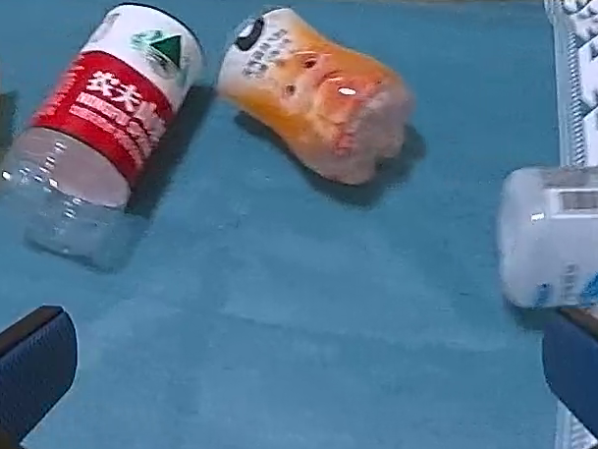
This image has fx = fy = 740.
Q1. To shrink the gap between the orange cup @ (318, 107) and the white cup @ (593, 235), which way in the picture should the orange cup @ (318, 107) be slid, left or right?
[1] left [2] right
A1. 2

Q2. Which direction would be a mistaken instruction for sliding from the orange cup @ (318, 107) over to the white cup @ (593, 235) in this image, left or right?
[1] left [2] right
A2. 1

